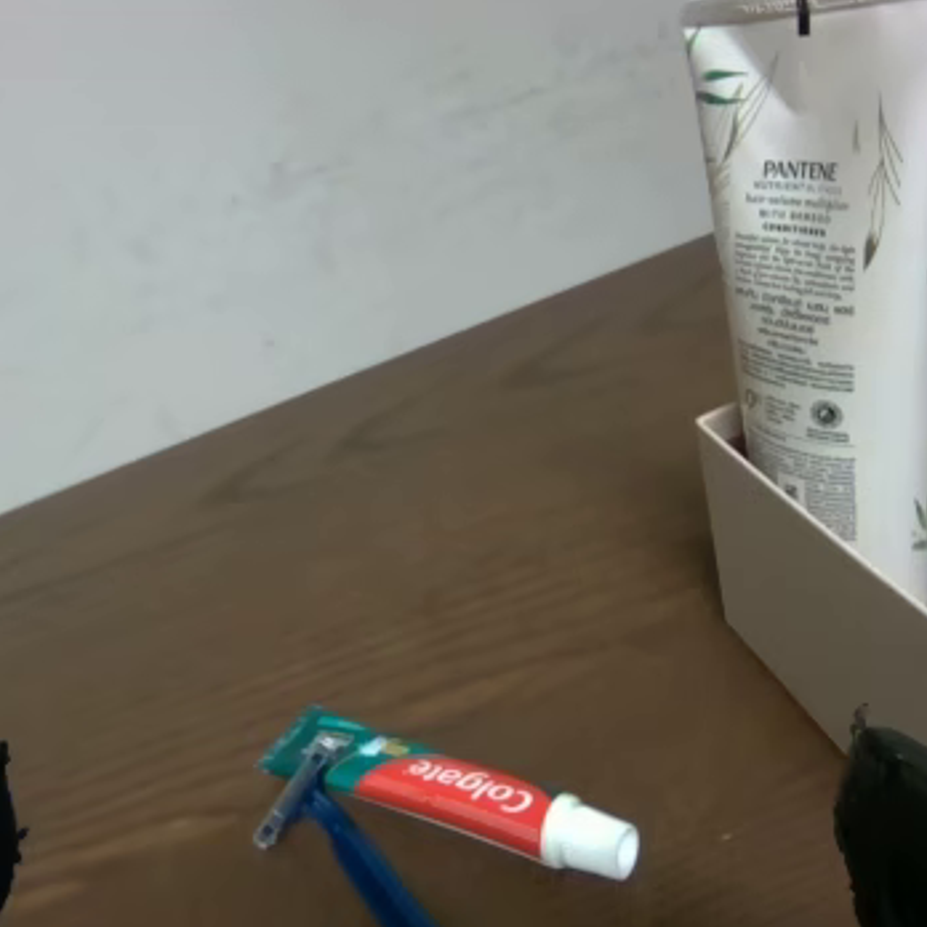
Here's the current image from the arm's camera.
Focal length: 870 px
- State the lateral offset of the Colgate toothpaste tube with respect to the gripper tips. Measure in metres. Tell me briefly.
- Estimate: 0.007 meters to the left.
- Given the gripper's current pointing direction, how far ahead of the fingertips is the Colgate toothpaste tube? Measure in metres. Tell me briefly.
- 0.151 meters more.
